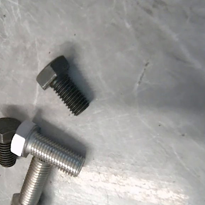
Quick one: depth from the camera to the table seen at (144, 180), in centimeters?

From the viewpoint of this photo, the table seen at (144, 180) is 15.6 centimeters away.

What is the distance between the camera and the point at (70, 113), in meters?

Looking through the camera, the point at (70, 113) is about 0.164 meters away.

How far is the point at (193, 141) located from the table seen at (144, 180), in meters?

Taking depth into account, the point at (193, 141) and the table seen at (144, 180) are 0.039 meters apart.

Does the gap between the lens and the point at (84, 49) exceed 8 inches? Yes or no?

No.

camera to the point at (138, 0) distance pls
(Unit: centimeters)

Measured from the camera, the point at (138, 0) is 14.2 centimeters away.

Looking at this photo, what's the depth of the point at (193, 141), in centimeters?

The camera is separated from the point at (193, 141) by 14.4 centimeters.

